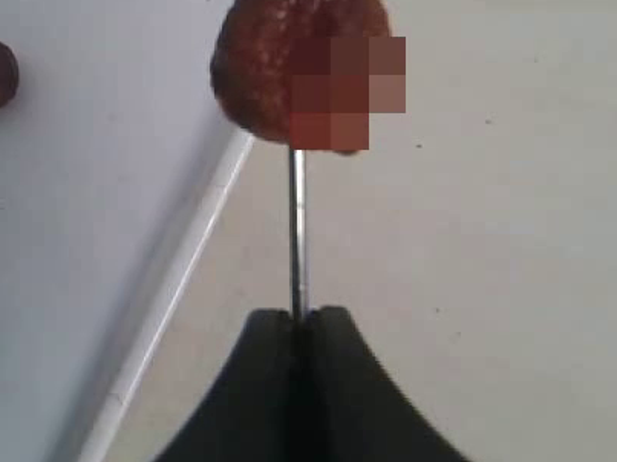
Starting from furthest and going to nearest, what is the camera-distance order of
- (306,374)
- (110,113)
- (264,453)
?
(110,113)
(306,374)
(264,453)

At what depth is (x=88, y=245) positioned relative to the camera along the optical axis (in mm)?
242

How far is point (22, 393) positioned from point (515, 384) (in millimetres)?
147

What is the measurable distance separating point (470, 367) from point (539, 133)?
66mm

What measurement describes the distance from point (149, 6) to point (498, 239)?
0.455 ft

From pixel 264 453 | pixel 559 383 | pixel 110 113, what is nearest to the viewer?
pixel 264 453

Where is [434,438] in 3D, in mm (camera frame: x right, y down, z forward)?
(13, 22, 83)

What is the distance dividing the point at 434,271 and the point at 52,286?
12.1 cm

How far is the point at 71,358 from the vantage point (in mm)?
237

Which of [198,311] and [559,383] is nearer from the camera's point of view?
[559,383]

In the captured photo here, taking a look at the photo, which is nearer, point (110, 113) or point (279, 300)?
point (279, 300)

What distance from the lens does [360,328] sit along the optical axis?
215 millimetres

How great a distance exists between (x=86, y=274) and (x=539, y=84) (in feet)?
0.488

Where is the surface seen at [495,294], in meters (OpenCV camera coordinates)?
(0.050, 0.017, 0.206)

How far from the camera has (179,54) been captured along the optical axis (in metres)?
0.245

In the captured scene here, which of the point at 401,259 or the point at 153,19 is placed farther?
the point at 153,19

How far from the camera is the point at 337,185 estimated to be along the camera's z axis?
223 millimetres

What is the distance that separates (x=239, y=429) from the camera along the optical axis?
0.084 metres

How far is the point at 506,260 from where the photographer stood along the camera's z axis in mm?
207

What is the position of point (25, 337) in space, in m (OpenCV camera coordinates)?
(-0.090, 0.033, 0.243)

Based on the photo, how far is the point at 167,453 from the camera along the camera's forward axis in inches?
3.19

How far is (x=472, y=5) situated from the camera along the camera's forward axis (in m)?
0.220

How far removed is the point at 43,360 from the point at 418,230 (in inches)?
4.85
